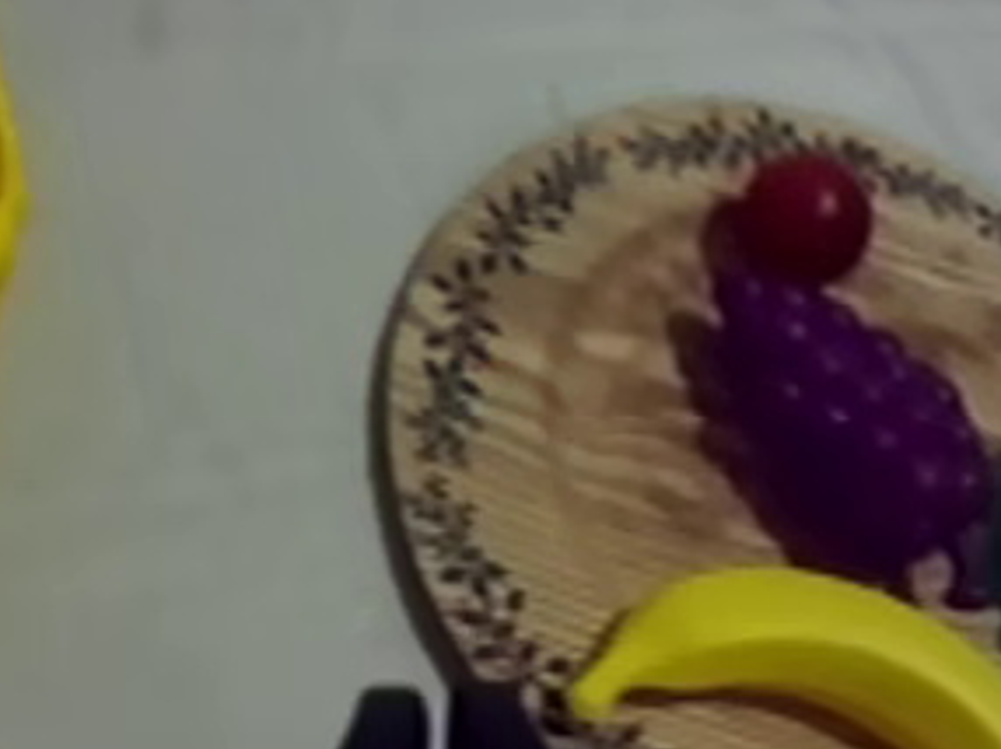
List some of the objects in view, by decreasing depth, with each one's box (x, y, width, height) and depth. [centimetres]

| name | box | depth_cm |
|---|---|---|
| red toy ball | [738, 154, 134, 133] | 45.0 |
| purple toy grapes | [714, 266, 280, 343] | 40.1 |

